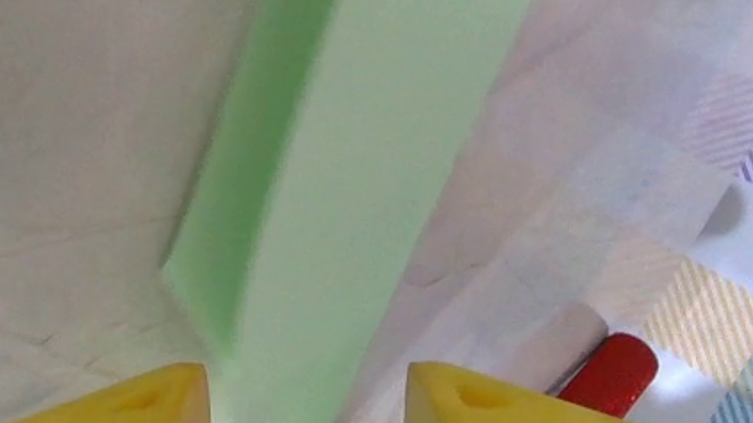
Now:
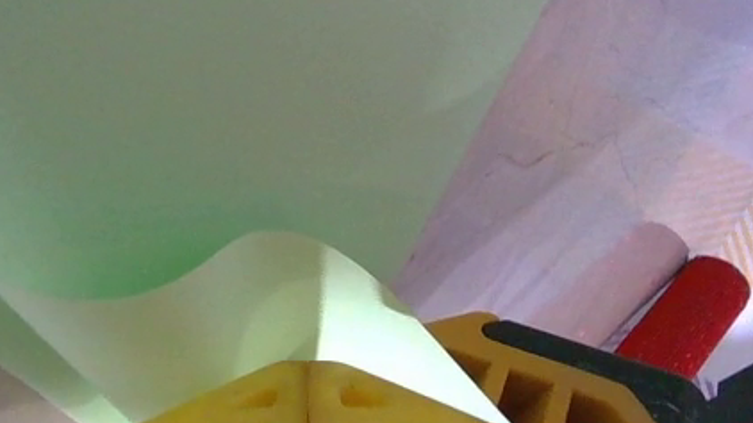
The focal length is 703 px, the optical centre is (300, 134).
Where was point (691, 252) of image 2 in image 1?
[610, 329]
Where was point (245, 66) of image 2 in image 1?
[233, 263]
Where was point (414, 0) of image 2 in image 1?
[332, 212]
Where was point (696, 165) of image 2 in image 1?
[592, 264]
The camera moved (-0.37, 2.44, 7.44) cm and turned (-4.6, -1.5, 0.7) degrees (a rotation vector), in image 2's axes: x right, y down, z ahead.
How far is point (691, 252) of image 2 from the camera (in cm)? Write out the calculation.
Match in image 1: (610, 329)
Lens distortion: small
Without the rotation = (610, 329) rotated by (4.6, 1.5, -0.7) degrees = (628, 267)
Shift in x = 628 - 691 = -63 px
Pixels from centre = 628 - 300 = 328 px
Depth = (focal length * move right - pixels from centre * move ahead) / shift = (703 * (-0.37) - 328 * 7.44) / (-63) = (-260.11 - 2440.32) / (-63) = -2700.43 / (-63) = 42.9 cm
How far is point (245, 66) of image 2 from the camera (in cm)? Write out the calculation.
Match in image 1: (233, 263)
Lens distortion: small
Without the rotation = (233, 263) rotated by (4.6, 1.5, -0.7) degrees = (253, 206)
Shift in y = 206 - 66 = 140 px
Pixels from centre = 206 - 134 = 72 px
Depth = (focal length * move down - pixels from centre * move ahead) / shift = (703 * 2.44 - 72 * 7.44) / 140 = (1715.32 - 535.68) / 140 = 1179.64 / 140 = 8.4 cm
